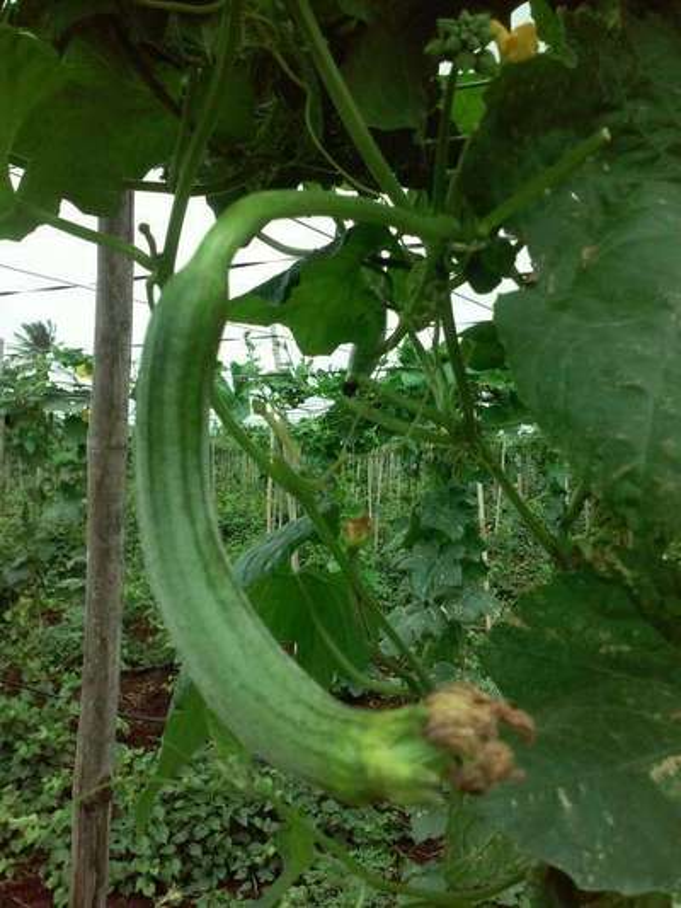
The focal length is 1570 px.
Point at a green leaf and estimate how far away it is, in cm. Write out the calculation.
Pixel: (92, 133)
Opposite edges: (19, 237), (128, 63)
Apparent size = √((128 - 19)² + (237 - 63)²) = 205 px
Real size ≈ 11.0 cm
Distance from the camera = focal length × real size / apparent size = 1570 × 11.0 / 205 = 84.2 cm
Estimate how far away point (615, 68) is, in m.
0.709
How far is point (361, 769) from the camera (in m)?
0.536
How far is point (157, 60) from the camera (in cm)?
83.9
